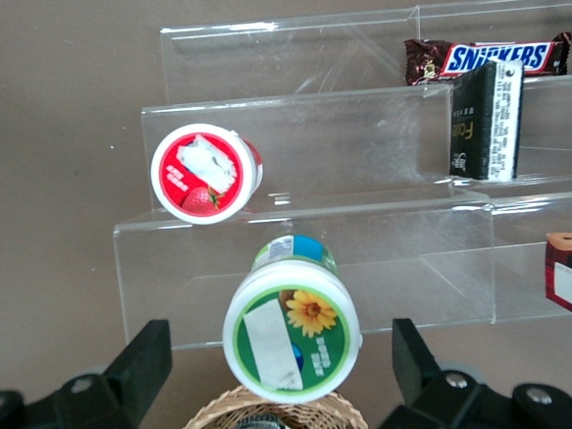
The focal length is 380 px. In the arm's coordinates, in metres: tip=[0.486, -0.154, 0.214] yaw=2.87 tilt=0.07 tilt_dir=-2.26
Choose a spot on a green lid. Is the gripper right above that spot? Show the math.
Green lid: pixel (291, 329)
Spot straight below the gripper: (283, 323)
Offset right in the image ≈ 0.004 m
Offset up in the image ≈ 0.002 m
Image right, in the arm's axes = (cos(yaw), sin(yaw)) = (cos(2.87), sin(2.87)) = (-0.963, 0.268)
Image up, in the arm's axes = (-sin(yaw), cos(yaw)) = (-0.268, -0.963)
Move = offset right · image right + offset up · image up = 0.004 · (-0.963, 0.268) + 0.002 · (-0.268, -0.963) = (-0.004, -0.001) m
Target = tip + move = (0.486, -0.154) + (-0.004, -0.001) = (0.482, -0.155) m
Distance to move = √((-0.004)² + (-0.001)²) = 0.004 m
Lined up (within 0.02 m)? 0.004 < 0.02, so yes
